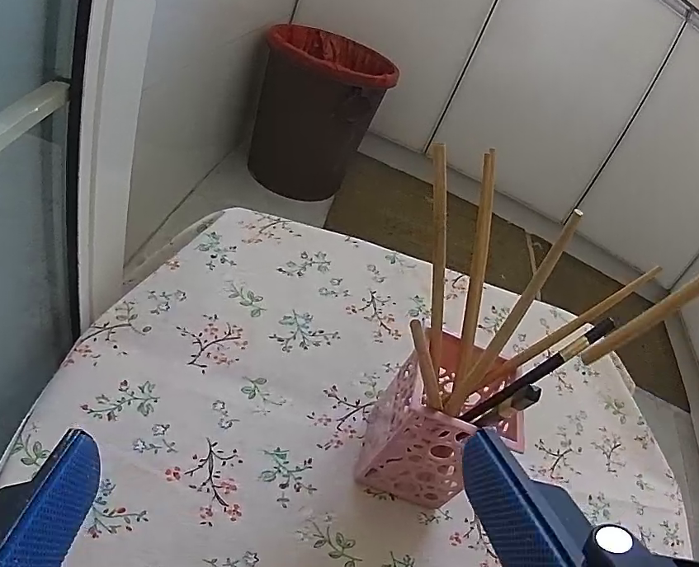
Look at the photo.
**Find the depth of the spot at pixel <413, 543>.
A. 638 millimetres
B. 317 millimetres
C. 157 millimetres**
B

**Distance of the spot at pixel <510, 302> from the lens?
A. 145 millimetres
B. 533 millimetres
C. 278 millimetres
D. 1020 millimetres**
B

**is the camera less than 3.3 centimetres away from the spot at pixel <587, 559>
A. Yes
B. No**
B

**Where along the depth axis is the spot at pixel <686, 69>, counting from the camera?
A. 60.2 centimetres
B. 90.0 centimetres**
B

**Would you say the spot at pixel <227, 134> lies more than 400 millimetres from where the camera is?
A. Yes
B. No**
A

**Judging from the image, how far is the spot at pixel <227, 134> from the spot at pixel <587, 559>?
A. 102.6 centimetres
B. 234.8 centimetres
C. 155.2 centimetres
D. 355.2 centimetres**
A

